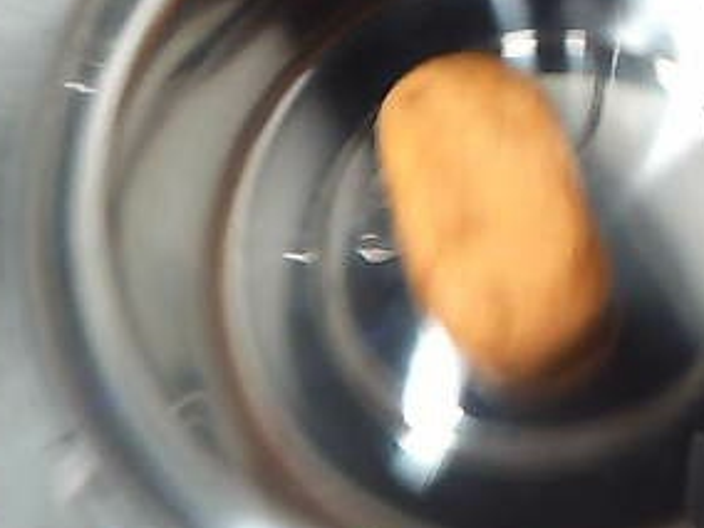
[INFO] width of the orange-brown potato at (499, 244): 5 centimeters
